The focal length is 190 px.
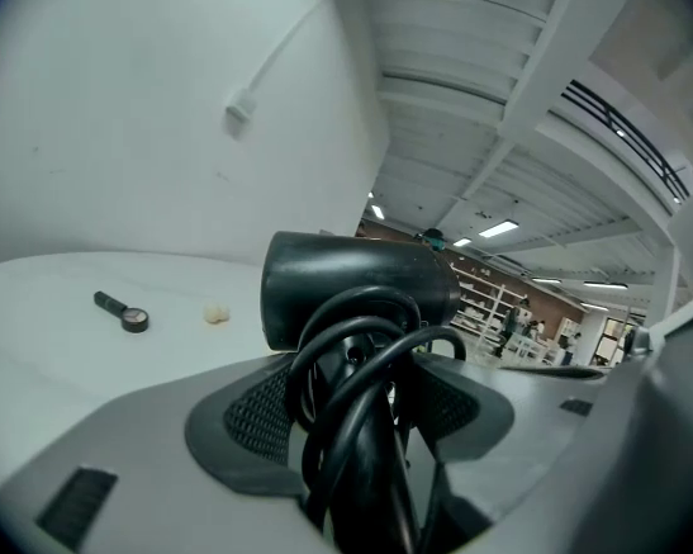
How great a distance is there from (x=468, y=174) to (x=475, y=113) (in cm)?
128.3

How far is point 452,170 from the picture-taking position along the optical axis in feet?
7.366

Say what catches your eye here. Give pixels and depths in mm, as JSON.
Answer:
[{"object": "hair dryer", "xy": [354, 287], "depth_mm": 91}]

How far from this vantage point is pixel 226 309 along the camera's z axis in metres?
0.370

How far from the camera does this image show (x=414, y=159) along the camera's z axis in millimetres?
2395

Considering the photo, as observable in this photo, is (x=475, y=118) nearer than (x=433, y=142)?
Yes

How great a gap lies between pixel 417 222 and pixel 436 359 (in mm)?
4559

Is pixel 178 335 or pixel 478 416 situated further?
pixel 178 335

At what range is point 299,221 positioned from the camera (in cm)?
116.7

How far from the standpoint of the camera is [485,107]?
0.996m

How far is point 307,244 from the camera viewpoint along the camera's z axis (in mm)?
94

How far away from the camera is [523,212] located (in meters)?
2.256

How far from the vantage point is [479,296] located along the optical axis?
13.484 ft

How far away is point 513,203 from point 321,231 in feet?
9.597

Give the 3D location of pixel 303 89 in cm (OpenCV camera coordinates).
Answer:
(-21.3, -89.0, 66.7)

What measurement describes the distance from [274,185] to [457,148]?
2228 mm

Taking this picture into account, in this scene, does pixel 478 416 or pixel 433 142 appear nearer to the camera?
pixel 478 416

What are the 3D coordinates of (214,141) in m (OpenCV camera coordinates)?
(-0.451, -0.450, 0.485)
